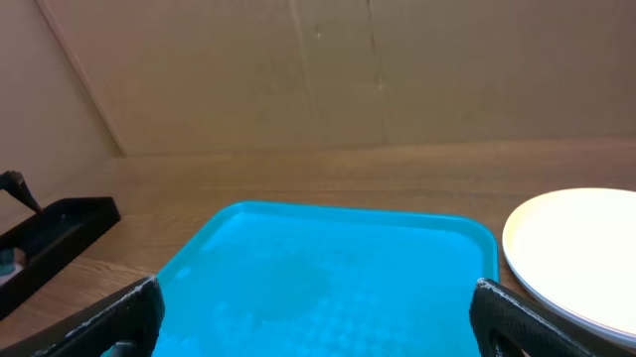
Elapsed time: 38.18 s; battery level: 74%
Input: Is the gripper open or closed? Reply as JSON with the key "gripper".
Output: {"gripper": "open"}
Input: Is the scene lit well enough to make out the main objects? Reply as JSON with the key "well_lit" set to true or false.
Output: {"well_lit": true}
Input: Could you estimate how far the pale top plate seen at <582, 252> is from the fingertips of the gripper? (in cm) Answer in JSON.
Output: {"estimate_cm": 36.0}
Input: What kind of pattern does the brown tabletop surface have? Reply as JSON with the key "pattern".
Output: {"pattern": "wood grain"}
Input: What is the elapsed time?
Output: The elapsed time is 38.18 s.
